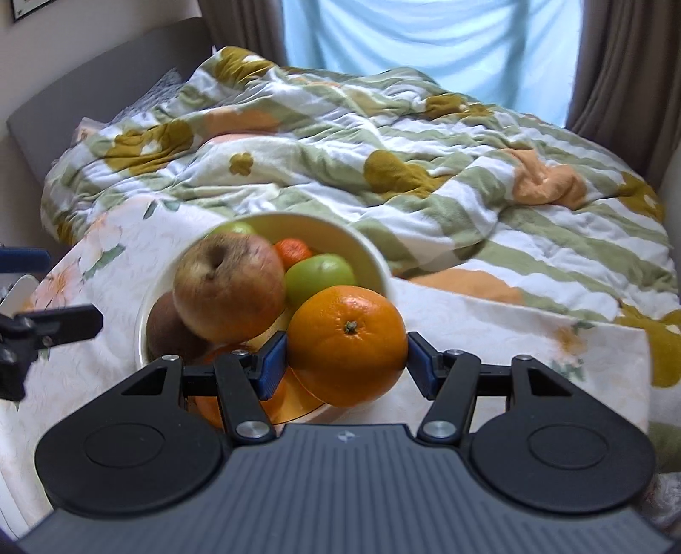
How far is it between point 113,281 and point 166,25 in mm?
1477

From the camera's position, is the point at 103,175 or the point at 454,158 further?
the point at 103,175

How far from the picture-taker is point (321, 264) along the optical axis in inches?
8.04

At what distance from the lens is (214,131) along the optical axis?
31.74 inches

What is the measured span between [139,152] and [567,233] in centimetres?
115.5

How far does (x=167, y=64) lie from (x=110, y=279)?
1.345m

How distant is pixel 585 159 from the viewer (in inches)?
26.23

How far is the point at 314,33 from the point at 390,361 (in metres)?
1.562

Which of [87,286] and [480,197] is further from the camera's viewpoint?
[480,197]

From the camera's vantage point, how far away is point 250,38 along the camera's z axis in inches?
45.08

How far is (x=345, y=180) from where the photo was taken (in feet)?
2.069

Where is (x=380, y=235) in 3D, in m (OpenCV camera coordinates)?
(0.051, -0.037, 0.452)

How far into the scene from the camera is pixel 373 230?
1.499ft

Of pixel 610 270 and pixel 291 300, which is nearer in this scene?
pixel 291 300

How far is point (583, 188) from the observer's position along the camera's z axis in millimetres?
558

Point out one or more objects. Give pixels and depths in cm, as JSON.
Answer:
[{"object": "small tangerine", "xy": [292, 252], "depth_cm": 23.8}]

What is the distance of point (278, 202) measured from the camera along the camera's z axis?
62.2 cm

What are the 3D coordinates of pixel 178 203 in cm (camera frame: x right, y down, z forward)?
(-21.7, -7.7, 37.1)
